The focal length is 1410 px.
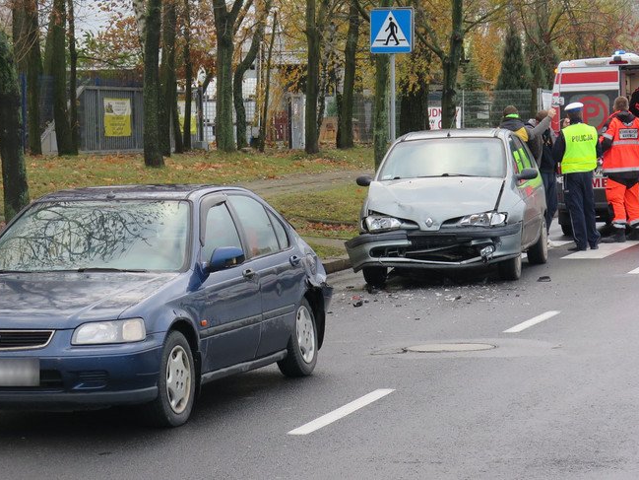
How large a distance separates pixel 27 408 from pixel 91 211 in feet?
6.14

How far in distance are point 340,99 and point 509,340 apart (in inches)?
2154

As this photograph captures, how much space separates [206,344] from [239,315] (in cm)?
51

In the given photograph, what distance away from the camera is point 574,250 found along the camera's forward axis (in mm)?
19858

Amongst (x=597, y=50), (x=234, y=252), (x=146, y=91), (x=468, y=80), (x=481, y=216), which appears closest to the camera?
(x=234, y=252)

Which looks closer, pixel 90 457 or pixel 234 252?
pixel 90 457

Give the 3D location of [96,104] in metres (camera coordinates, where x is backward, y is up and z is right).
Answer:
(-47.66, 4.57, -7.54)

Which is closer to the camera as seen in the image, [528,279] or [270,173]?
[528,279]

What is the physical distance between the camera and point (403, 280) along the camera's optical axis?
16826mm

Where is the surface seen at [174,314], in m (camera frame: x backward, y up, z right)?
(-8.01, -0.43, -0.82)

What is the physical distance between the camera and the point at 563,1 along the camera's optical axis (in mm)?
32101

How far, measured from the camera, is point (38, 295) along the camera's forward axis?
7.97 meters

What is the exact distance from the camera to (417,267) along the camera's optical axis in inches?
604

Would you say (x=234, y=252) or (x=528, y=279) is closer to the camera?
(x=234, y=252)

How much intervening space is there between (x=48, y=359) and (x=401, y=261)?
8.24m

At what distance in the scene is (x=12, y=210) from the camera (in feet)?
52.9

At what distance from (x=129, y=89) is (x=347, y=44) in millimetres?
7706

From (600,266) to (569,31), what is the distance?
29008 millimetres

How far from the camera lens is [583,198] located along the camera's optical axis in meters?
19.7

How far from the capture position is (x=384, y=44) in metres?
19.9

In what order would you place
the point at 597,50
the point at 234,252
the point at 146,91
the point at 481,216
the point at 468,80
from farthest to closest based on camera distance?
1. the point at 468,80
2. the point at 597,50
3. the point at 146,91
4. the point at 481,216
5. the point at 234,252

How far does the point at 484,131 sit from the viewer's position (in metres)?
17.4

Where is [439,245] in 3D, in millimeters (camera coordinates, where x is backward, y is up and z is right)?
(-15392, -64, 1310)
